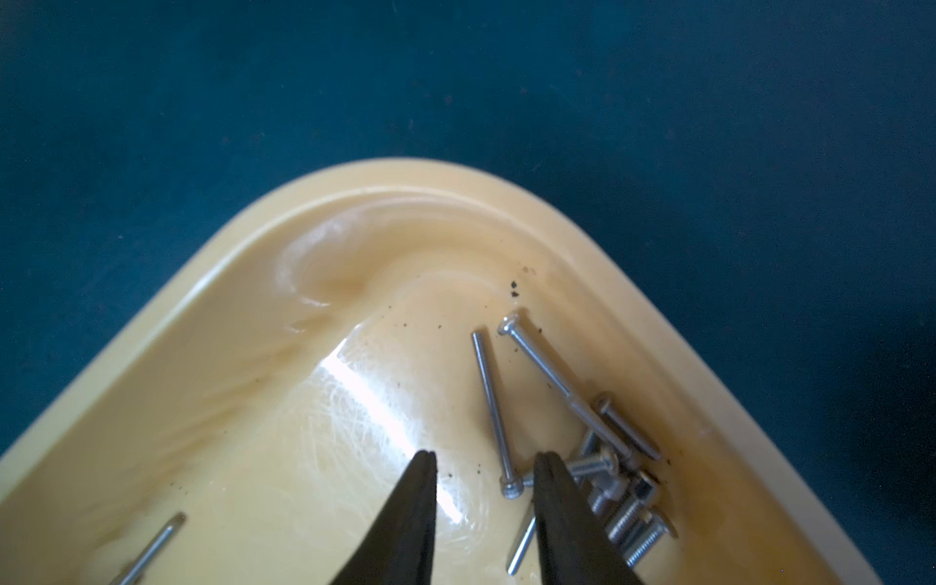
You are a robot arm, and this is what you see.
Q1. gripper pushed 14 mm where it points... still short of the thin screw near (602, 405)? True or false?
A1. True

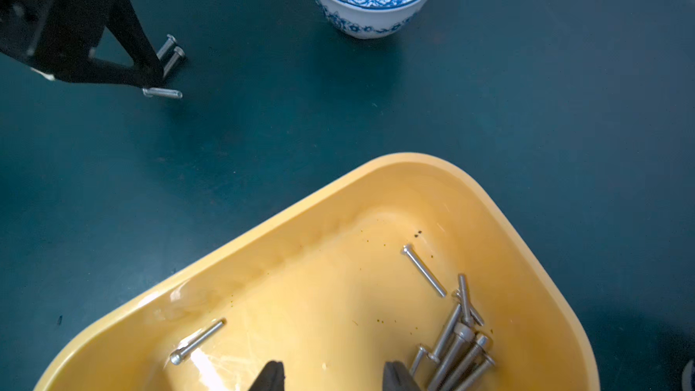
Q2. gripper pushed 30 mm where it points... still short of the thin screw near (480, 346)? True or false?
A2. True

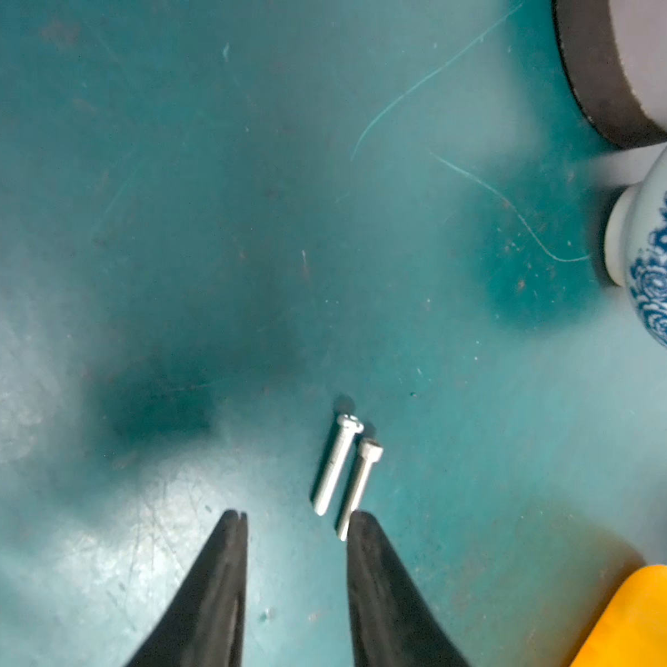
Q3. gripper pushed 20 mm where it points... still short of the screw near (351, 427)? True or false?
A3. True

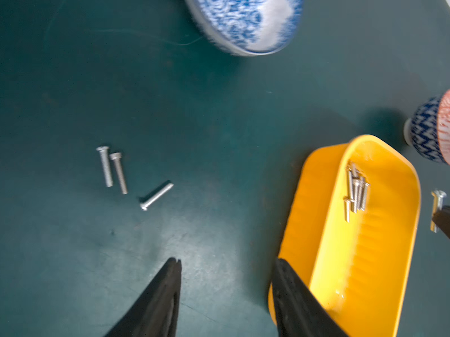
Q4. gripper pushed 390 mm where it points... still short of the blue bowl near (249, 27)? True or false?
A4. False

